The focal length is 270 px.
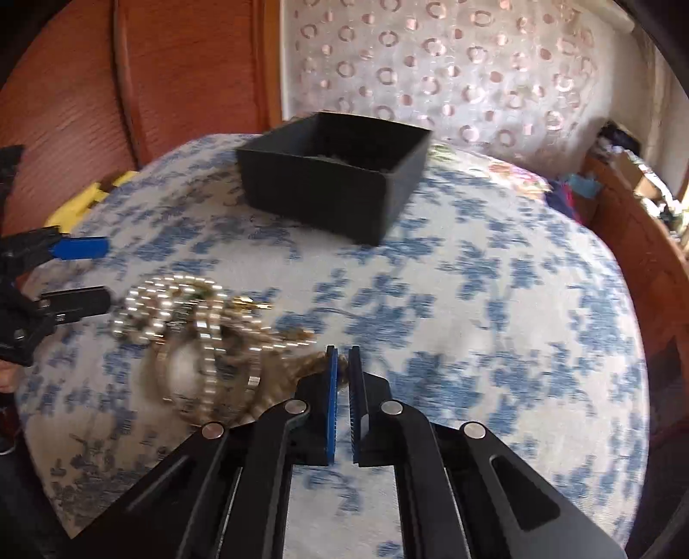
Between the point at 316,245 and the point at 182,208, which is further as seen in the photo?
the point at 182,208

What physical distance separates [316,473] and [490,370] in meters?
0.103

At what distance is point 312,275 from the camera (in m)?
0.167

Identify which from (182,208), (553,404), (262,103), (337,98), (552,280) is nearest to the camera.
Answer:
(553,404)

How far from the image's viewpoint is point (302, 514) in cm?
8.2

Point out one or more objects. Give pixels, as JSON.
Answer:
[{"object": "wooden headboard", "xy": [86, 86]}]

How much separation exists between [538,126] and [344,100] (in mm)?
1516

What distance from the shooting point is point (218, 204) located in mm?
223

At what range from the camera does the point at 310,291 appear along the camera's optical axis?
6.24 inches

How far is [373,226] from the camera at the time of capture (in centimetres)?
16.9

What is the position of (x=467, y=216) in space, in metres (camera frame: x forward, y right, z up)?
(0.214, 0.111, 0.066)

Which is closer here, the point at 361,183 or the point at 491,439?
the point at 491,439

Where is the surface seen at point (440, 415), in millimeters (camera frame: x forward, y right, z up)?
(111, 47, -60)

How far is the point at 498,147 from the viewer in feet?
4.977

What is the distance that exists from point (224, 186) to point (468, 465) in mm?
296

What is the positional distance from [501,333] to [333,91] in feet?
7.397

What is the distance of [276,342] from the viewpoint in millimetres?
131

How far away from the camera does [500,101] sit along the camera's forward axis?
1.253m
